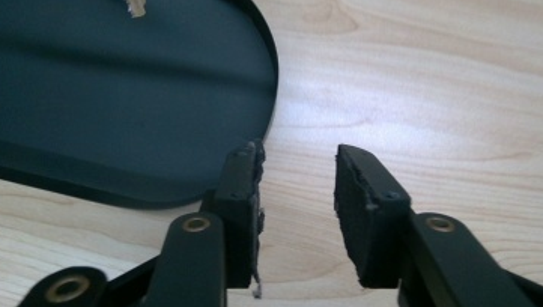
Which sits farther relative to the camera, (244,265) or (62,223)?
(62,223)

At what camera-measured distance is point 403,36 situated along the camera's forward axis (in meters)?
0.222

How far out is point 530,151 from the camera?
221 millimetres

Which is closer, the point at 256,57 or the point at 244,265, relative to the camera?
the point at 244,265

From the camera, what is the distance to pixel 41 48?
0.218 m

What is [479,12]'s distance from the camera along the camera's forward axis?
0.730 feet

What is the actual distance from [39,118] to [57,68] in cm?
3.5

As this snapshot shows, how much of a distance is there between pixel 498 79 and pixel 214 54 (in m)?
0.194

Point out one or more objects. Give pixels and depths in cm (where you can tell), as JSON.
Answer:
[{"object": "tray", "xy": [104, 88], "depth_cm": 21.8}, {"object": "key", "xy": [133, 0]}]

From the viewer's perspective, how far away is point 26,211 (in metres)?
0.218

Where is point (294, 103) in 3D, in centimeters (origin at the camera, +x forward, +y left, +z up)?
(22.0, -1.5, 3.4)

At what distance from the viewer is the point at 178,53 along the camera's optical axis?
0.218 metres

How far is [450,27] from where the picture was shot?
0.222 m

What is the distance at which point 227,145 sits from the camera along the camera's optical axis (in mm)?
218

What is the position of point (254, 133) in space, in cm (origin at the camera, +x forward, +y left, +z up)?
(21.9, 1.1, 1.4)

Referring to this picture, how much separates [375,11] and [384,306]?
0.655 feet

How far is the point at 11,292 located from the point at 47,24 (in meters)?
0.181
